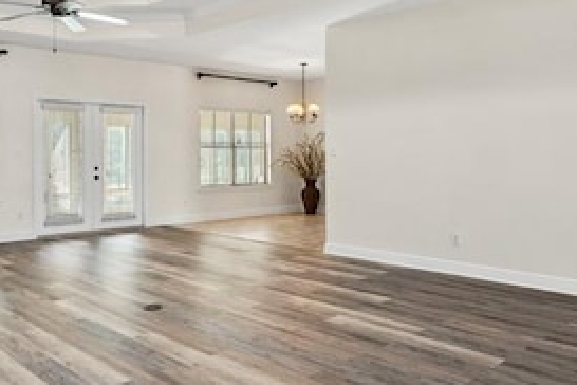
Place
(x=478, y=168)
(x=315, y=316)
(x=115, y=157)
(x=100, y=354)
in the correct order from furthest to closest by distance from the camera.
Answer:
(x=115, y=157)
(x=478, y=168)
(x=315, y=316)
(x=100, y=354)

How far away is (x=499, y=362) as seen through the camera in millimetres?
3619

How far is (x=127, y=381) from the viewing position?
318cm

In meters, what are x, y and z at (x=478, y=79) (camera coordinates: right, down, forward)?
(1.81, -1.12, 5.76)

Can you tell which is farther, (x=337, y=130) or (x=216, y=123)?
(x=216, y=123)

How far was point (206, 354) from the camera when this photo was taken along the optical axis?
3.62 metres

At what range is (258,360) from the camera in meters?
3.54

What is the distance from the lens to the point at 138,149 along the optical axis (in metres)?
9.14

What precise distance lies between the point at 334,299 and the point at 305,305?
333 mm

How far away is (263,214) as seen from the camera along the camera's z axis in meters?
11.2

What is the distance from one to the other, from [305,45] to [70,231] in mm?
4372

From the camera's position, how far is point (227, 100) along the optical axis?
1044 centimetres

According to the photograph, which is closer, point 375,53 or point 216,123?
point 375,53

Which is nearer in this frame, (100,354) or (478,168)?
(100,354)

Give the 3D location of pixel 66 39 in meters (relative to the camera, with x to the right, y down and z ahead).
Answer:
(-3.00, -2.07, 7.40)

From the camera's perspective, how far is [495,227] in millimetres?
5749

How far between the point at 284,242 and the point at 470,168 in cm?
292

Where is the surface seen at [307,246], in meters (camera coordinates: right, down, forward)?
(0.20, 0.66, 7.61)

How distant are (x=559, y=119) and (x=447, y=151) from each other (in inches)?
42.4

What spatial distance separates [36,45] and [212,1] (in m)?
2.74

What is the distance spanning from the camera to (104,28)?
7375 millimetres

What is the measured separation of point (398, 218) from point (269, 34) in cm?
284

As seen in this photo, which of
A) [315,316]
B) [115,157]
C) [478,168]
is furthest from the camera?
[115,157]
